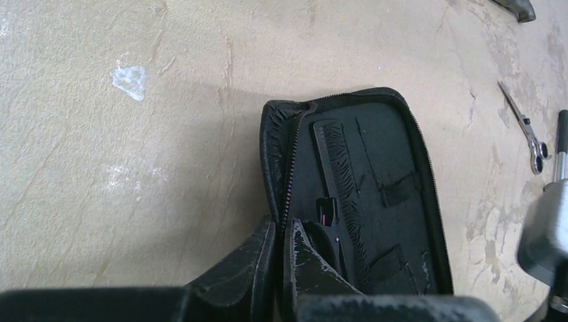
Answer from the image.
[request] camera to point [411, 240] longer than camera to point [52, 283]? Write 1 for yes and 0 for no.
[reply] 1
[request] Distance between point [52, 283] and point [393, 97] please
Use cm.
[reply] 23.7 centimetres
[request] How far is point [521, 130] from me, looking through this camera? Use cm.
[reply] 42.5 centimetres
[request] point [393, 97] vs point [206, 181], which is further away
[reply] Point [393, 97]
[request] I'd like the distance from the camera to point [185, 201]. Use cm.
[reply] 17.5 centimetres
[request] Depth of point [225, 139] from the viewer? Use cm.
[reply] 19.1 centimetres
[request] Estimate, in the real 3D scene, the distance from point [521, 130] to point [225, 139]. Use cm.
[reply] 41.9 centimetres
